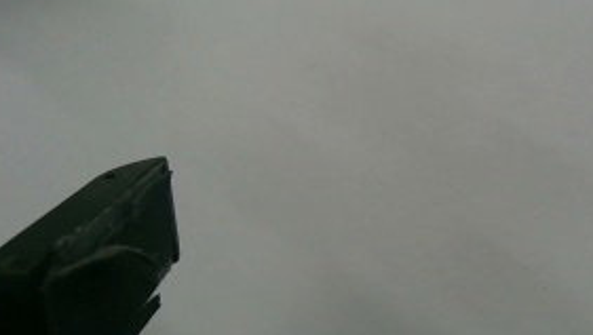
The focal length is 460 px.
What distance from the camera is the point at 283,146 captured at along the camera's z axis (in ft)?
0.710

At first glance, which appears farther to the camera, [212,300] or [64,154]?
[64,154]

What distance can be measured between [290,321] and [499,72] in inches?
5.97

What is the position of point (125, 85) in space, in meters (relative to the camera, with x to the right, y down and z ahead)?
(-0.087, -0.043, 0.247)

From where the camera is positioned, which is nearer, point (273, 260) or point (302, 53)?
point (273, 260)

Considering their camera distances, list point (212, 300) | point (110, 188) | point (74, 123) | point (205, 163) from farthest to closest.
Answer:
point (74, 123) → point (205, 163) → point (212, 300) → point (110, 188)

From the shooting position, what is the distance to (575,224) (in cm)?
17.8

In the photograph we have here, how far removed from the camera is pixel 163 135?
0.753ft

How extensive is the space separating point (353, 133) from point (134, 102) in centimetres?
11.2

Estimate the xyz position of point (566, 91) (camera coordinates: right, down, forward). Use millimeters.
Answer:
(130, -37, 205)

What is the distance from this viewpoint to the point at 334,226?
0.196 m

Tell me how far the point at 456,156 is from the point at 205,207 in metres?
0.114

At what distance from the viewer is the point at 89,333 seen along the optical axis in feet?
0.231

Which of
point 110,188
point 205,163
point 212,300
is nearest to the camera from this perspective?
point 110,188

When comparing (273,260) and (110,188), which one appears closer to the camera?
(110,188)

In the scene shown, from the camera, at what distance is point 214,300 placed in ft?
0.626

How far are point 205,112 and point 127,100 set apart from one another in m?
0.043

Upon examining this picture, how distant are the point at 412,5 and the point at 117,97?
0.163m

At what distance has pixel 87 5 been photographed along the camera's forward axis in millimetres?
278

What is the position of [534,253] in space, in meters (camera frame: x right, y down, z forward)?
(0.096, 0.035, 0.176)

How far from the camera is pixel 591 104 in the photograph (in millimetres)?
199

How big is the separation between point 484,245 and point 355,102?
0.293ft

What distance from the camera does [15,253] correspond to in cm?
6.6
